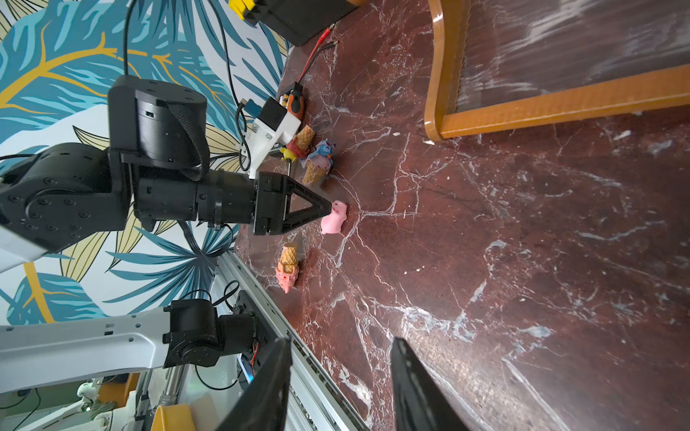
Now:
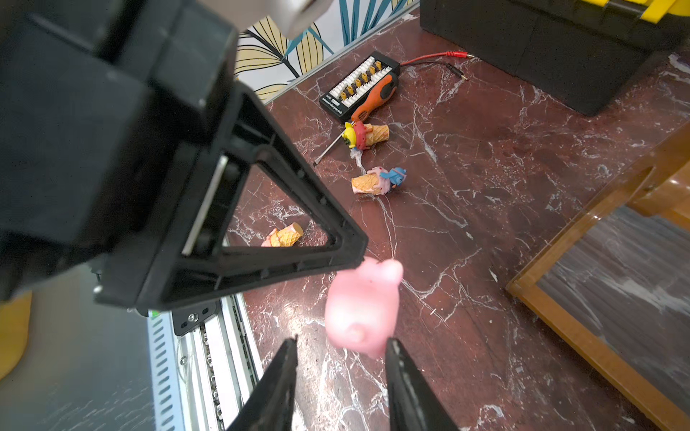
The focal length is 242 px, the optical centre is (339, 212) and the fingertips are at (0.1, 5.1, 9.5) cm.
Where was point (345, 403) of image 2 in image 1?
[385, 346]
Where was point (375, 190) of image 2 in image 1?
[318, 170]
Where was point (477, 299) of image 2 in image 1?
[428, 172]
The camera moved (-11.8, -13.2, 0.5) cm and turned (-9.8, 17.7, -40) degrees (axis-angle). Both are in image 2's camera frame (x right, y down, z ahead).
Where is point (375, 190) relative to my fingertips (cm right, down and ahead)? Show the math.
In image 1: (318, 170)
Lens distortion: small
Without the rotation = (318, 170) rotated by (9.8, -17.7, 40) degrees = (293, 94)
Parallax in y = 94 − 190 = -96 px
Pixels from centre = 94 − 212 = -118 px
Depth = (focal length × move down − pixels from centre × move ahead) ÷ parallax = (242 × (-13.2) − (-118) × 0.5) ÷ (-96) = (-3194.4 − (-59)) ÷ (-96) = -3135.4 ÷ (-96) = 32.7 cm
Right of the camera ≈ 4.8 cm
Down from the camera ≈ -2.8 cm
Offset = (right, down, depth) − fingertips = (4.8, -2.8, 32.7) − (0.1, 5.1, 9.5) = (4.7, -7.9, 23.2) cm
Between the fingers? no
